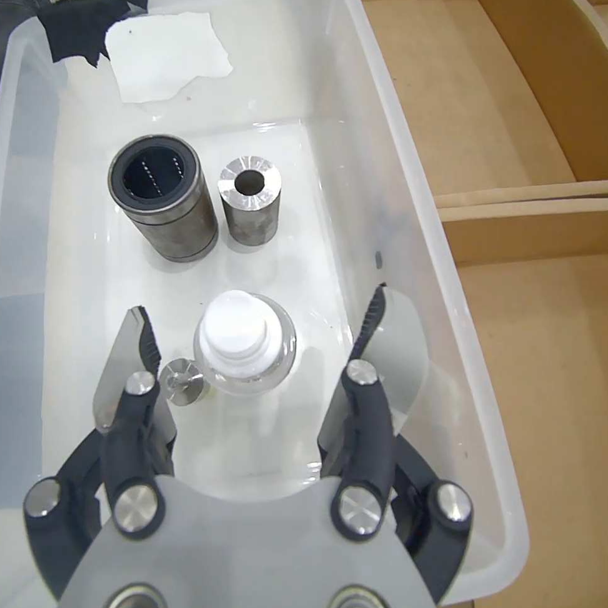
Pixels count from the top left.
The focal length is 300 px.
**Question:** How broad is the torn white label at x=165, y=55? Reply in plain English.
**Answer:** The torn white label at x=165, y=55 has a width of 4.6 centimetres.

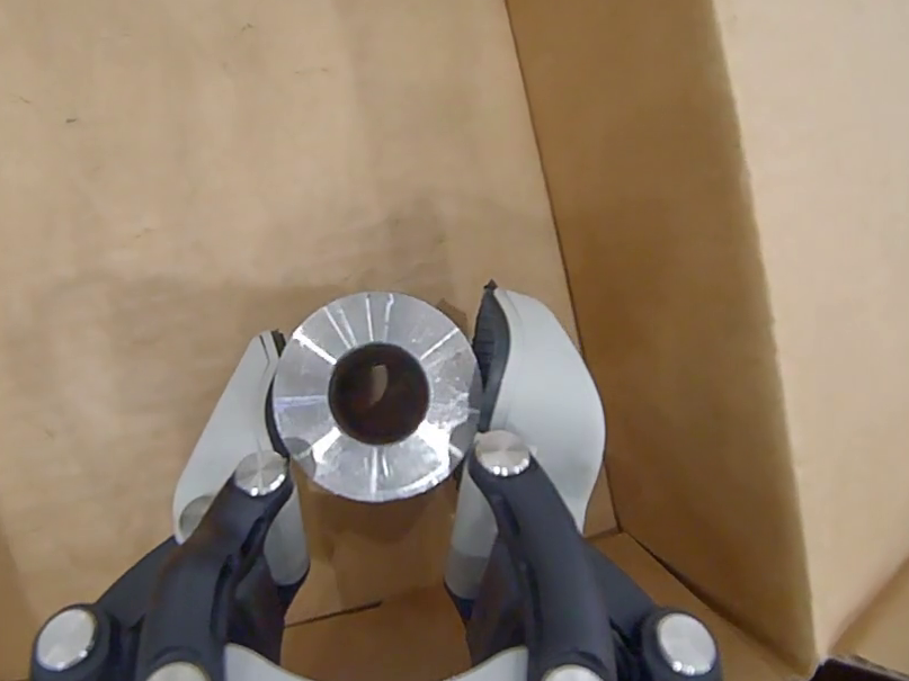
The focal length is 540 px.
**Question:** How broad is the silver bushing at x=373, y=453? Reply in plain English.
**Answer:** The silver bushing at x=373, y=453 has a width of 3.8 centimetres.

